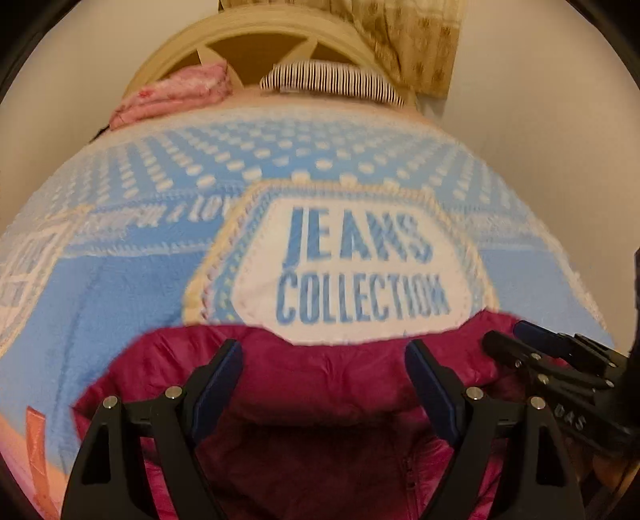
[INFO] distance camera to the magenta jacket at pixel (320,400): 12.6 cm
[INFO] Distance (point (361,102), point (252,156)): 82.2 cm
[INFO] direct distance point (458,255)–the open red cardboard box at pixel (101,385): not in the image
